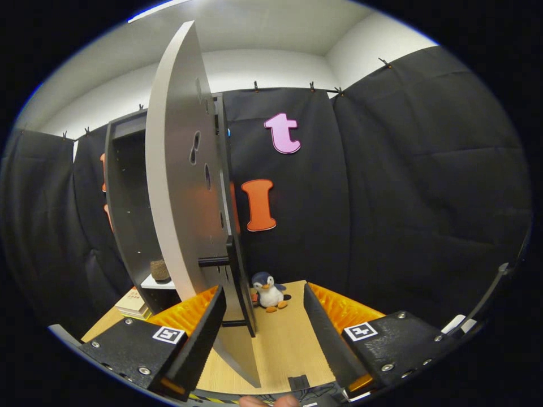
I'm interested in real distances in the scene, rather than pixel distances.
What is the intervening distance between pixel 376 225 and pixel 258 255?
0.663 m

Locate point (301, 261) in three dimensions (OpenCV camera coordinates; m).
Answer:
(0.170, 0.374, 0.992)

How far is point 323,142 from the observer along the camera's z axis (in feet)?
3.036

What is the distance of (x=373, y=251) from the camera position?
2.893 feet

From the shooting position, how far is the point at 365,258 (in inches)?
36.81

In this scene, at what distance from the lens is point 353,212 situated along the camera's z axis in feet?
3.266

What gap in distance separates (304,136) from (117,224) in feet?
3.070

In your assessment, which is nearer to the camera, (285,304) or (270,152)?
(285,304)

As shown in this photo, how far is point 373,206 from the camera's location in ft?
2.843

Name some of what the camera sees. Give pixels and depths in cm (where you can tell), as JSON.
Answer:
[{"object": "shoe cabinet", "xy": [126, 198], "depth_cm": 48.5}, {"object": "light wooden worktop", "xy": [288, 338], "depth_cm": 51.6}, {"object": "toy penguin", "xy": [268, 291], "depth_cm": 74.8}, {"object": "cabinet door", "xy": [180, 186]}]

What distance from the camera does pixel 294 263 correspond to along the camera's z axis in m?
0.992

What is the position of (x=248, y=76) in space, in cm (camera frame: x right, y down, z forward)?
(-13.5, -94.0, 91.4)

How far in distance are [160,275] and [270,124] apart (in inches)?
35.93

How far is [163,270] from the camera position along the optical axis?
1.540 ft

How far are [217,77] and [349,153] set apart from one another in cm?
99.9

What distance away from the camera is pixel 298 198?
950 mm

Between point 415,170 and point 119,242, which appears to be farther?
point 415,170

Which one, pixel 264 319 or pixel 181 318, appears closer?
pixel 181 318
